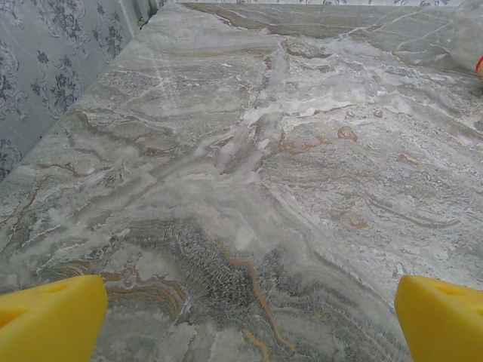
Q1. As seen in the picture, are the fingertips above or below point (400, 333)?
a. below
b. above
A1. b.

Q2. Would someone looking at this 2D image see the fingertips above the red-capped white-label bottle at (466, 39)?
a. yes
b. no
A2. b.

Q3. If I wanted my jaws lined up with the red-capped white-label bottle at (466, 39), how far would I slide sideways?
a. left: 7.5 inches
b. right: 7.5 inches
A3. b.

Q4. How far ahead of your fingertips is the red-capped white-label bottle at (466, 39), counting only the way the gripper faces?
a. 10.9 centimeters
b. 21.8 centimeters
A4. b.

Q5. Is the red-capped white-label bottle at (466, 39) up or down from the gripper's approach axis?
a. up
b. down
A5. a.

